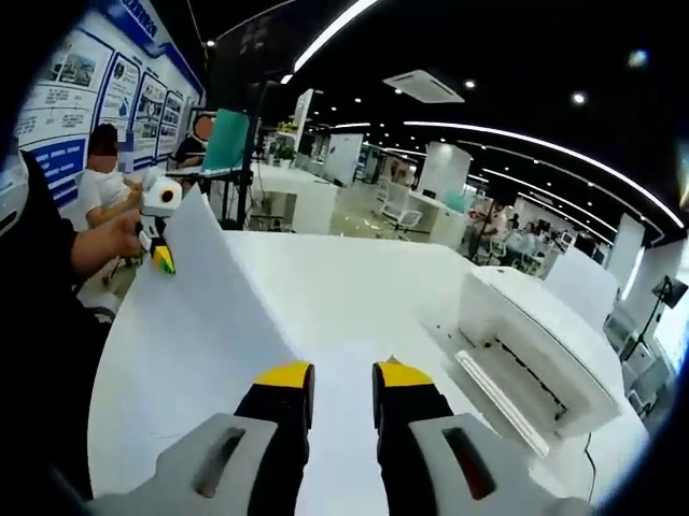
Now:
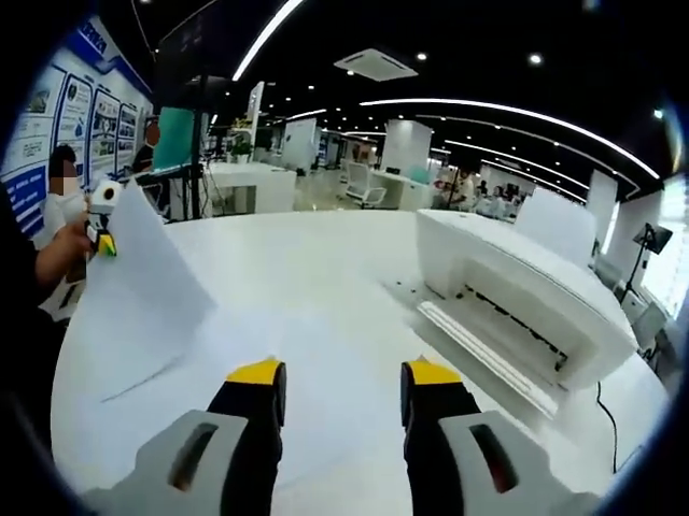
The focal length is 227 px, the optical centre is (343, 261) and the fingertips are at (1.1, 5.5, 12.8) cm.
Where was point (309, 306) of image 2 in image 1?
[356, 339]
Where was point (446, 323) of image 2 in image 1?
[476, 372]
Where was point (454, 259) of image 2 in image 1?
[488, 314]
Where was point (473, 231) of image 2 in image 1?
[507, 292]
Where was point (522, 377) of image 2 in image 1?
[526, 422]
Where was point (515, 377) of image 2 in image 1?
[521, 422]
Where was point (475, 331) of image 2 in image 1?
[497, 380]
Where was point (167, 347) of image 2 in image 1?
[222, 376]
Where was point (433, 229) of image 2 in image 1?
[474, 285]
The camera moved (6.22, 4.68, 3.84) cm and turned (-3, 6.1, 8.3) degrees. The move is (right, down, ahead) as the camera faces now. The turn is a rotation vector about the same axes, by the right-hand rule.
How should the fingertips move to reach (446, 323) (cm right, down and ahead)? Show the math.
Match in image 1: (476, 372)
Lens distortion: too large to triangulate
Depth ≈ 27.8 cm
Right of the camera ≈ 13.9 cm
Down from the camera ≈ 8.4 cm
From the fingertips = (right, down, depth) - fingertips = (13.9, 8.4, 27.8) - (1.1, 5.5, 12.8) = (12.8, 2.9, 15.0) cm
If I closed now, would that point be between the fingertips? no
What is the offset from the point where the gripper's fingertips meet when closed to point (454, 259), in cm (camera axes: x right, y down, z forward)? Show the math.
Match in image 1: (488, 314)
Lens distortion: too large to triangulate
Depth ≈ 31.5 cm
Right of the camera ≈ 16.9 cm
Down from the camera ≈ -0.3 cm
From the fingertips = (right, down, depth) - fingertips = (16.9, -0.3, 31.5) - (1.1, 5.5, 12.8) = (15.8, -5.8, 18.7) cm
If I closed now, would that point be between the fingertips? no
